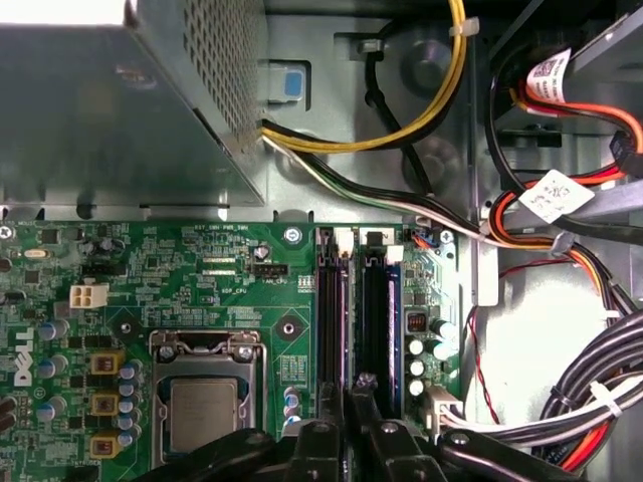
Which is the more distant of the point at (224, 63) and the black slot rail at (377, 320)? Return JSON.
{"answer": "black slot rail at (377, 320)"}
Guess how far the point at (450, 317) is from the lens. Give it in cm. Return JSON.
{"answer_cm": 18.7}
Could you work out the distance between the point at (224, 63) and the black slot rail at (377, 320)? Give it in cm. Return JSON.
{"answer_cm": 12.0}
